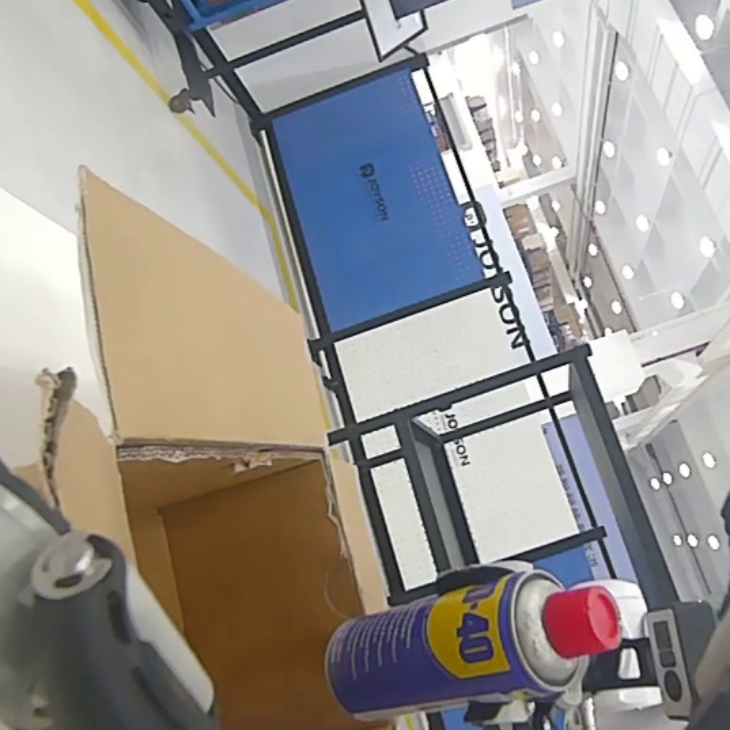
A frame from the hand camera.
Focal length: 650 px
Operator: Any idea how wide the spray can is?
A) 2.3 inches
B) 4.3 inches
Robot: A) 2.3 inches
Operator: Work out how far the spray can is from the camera's viewpoint.
A) 13.0 inches
B) 24.1 inches
Robot: A) 13.0 inches
